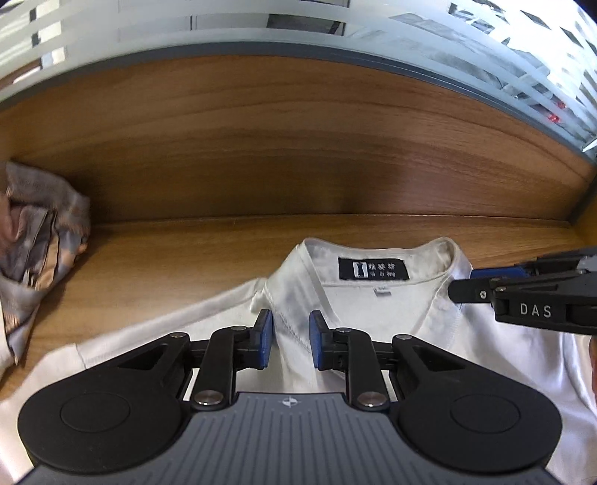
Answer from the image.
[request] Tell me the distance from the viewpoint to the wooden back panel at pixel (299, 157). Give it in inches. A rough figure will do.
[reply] 7in, roughly.
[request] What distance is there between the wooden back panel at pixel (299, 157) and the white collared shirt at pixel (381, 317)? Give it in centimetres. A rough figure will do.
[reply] Approximately 12cm.
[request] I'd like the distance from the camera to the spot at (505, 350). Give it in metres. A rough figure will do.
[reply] Looks like 0.16m.
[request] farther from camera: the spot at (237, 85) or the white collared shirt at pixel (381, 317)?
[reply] The white collared shirt at pixel (381, 317) sits farther back.
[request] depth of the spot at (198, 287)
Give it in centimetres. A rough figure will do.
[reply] The camera is 18cm from the spot at (198, 287).
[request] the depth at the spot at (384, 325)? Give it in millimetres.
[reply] It's roughly 175mm from the lens.
